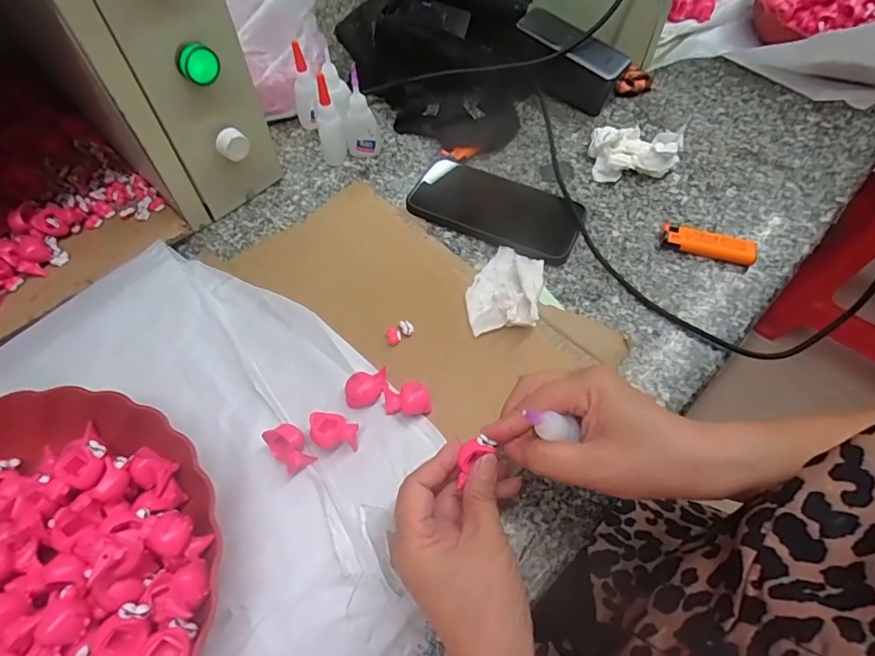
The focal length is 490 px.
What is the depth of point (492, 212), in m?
0.466
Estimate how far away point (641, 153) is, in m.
0.495
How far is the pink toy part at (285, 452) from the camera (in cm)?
33.1
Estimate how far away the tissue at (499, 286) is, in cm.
41.9
